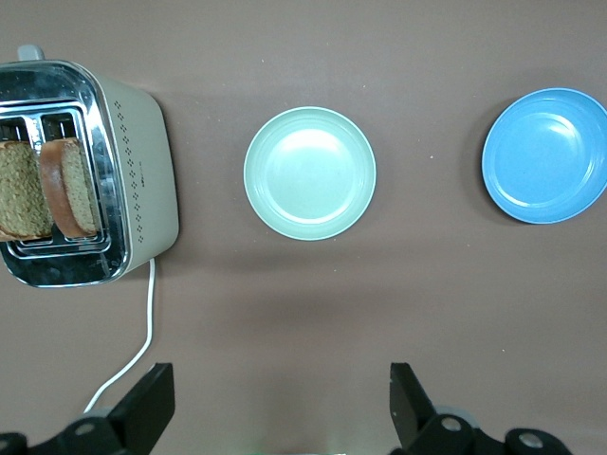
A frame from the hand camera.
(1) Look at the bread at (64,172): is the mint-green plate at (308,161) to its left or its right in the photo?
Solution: Right
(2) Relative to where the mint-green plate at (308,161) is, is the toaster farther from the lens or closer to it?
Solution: Closer
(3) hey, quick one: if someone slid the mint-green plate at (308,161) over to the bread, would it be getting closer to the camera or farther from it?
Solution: Closer
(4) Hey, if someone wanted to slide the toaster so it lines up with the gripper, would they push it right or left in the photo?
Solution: Right
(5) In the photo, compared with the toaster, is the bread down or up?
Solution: Down
